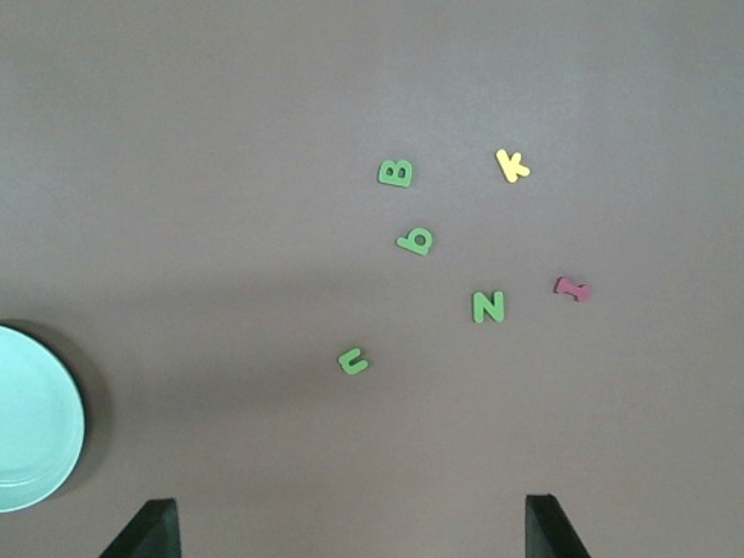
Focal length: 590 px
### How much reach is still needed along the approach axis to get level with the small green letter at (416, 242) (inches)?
16.9

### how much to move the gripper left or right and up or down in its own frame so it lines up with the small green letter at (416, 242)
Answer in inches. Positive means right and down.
[1.6, -2.3]

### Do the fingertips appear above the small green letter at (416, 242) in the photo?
no

